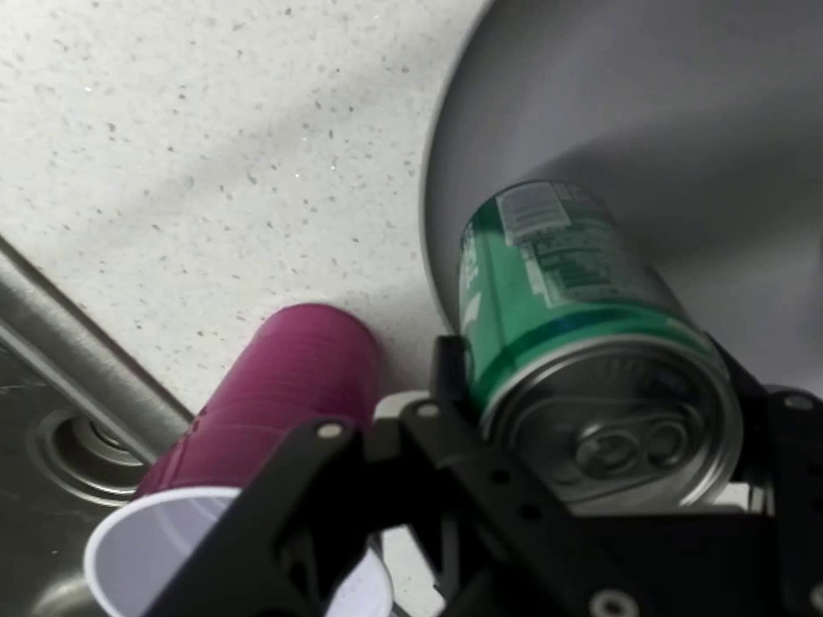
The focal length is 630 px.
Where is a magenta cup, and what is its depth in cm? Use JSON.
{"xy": [301, 378], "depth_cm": 22.5}
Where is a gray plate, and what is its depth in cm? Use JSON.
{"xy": [724, 112], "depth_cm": 22.6}
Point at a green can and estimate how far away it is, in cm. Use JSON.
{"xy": [602, 396], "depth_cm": 13.0}
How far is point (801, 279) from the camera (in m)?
0.264
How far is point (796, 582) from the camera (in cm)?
7.2
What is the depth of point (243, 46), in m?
0.218
